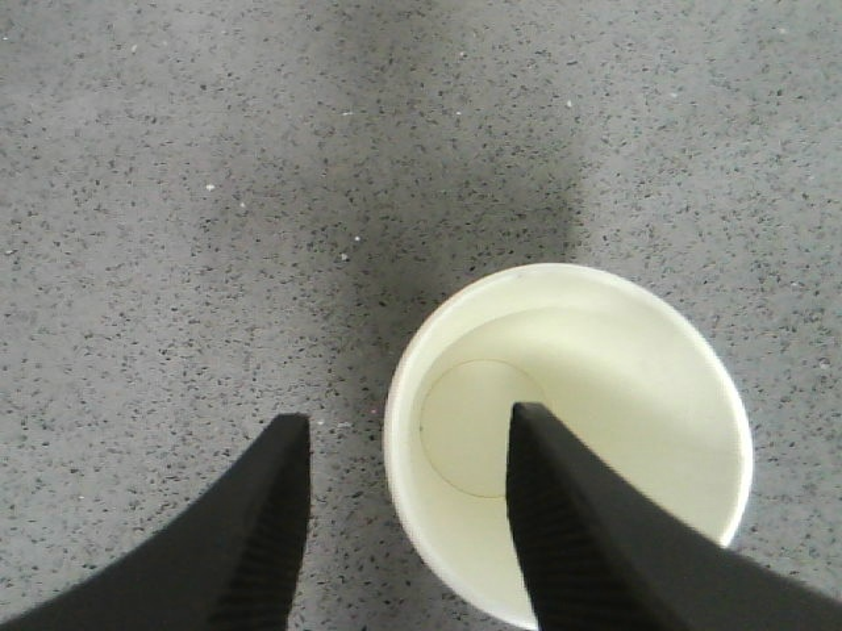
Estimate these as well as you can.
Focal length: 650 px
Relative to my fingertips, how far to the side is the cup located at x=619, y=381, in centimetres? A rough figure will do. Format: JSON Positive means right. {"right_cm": 6}
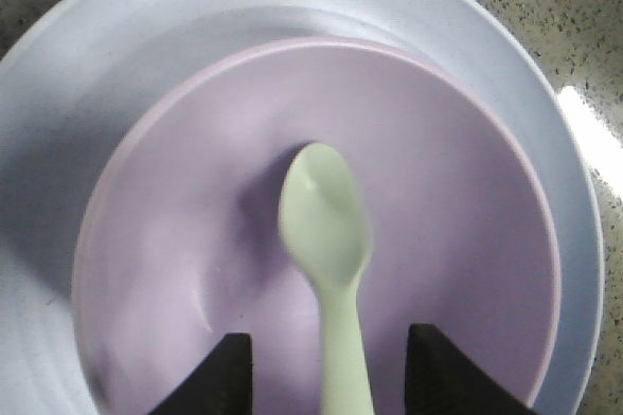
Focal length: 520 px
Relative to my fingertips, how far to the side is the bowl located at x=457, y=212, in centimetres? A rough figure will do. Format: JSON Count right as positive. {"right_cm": 4}
